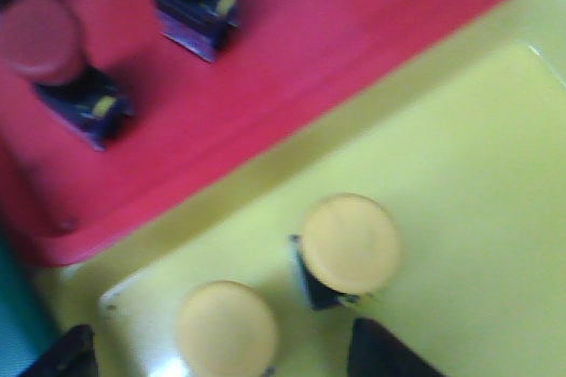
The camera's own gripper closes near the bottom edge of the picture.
tool tip to the red tray located at (321, 33) along axis (cm): 22.7
the red tray located at (321, 33) alignment move from the gripper axis (cm; positive means right and up): [5.4, 6.3]
fingers to the yellow button located at (228, 338) forward along the tool axis (cm): 6.7
the red button located at (41, 39) offset from the gripper tips along pointing direction (cm): 13.7
Image up/down needed from the tool axis for the red button located at (41, 39): up
